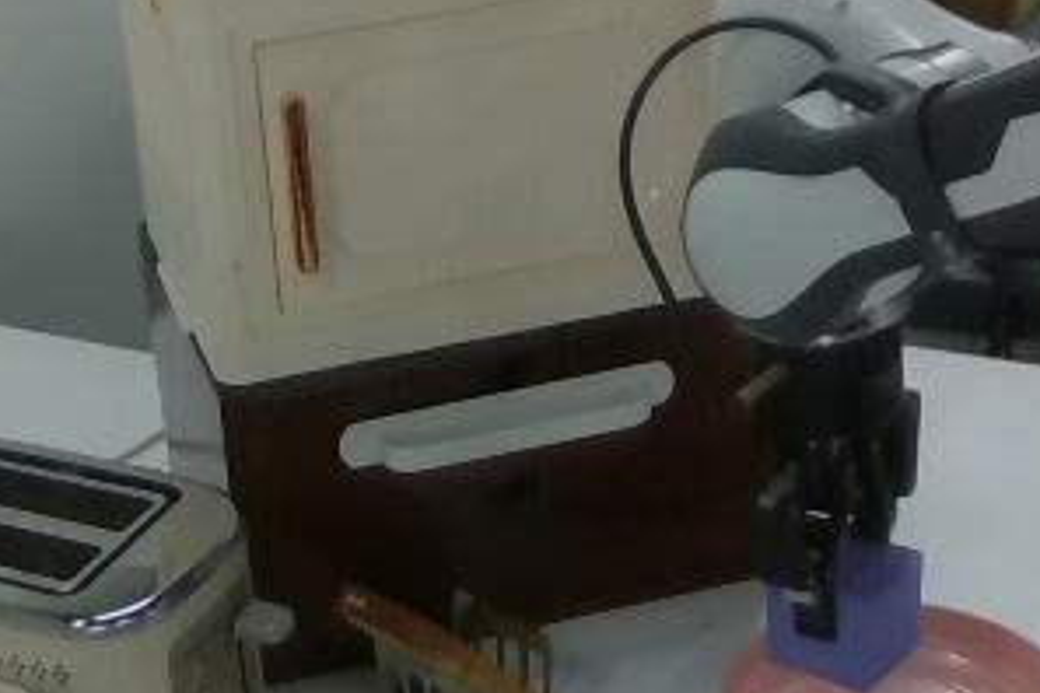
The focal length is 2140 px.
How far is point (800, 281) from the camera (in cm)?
88.4
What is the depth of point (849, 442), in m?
1.096
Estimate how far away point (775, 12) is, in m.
0.962
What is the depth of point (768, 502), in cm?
107.0
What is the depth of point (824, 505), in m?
1.096
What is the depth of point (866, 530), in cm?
115.8
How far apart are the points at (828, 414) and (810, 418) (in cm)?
0.9
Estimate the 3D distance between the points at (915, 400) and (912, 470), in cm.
4.0
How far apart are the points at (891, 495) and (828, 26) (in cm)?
28.8
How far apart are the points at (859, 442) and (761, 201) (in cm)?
26.1
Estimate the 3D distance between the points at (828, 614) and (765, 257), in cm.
29.6
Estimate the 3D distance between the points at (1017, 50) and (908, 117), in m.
0.144
